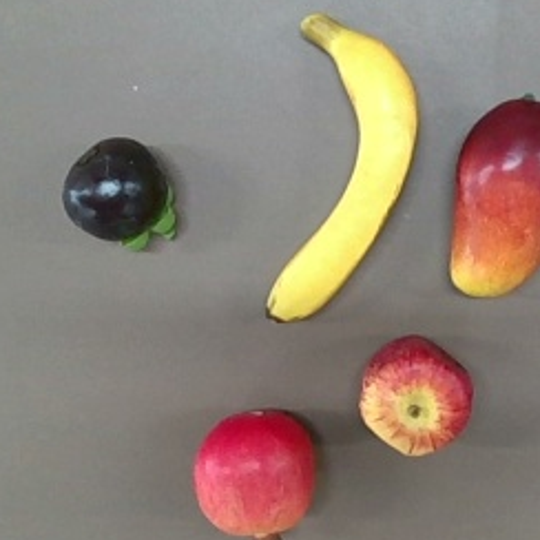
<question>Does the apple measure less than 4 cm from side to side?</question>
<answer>Nope.</answer>
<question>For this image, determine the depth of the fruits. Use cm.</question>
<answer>51.8 cm.</answer>
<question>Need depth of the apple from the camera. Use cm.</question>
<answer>50.8 cm.</answer>
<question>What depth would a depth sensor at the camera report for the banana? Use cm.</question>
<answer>51.8 cm.</answer>
